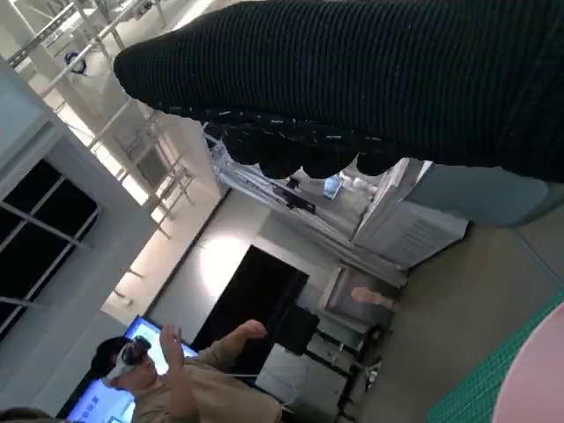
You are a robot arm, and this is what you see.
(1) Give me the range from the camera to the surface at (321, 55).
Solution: It's about 0.070 metres away.
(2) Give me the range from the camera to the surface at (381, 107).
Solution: It's about 0.069 metres away.
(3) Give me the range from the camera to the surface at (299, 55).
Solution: It's about 0.071 metres away.
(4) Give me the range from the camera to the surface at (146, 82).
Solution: It's about 0.086 metres away.
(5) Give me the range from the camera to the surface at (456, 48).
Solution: It's about 0.061 metres away.
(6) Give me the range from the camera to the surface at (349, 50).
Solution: It's about 0.068 metres away.
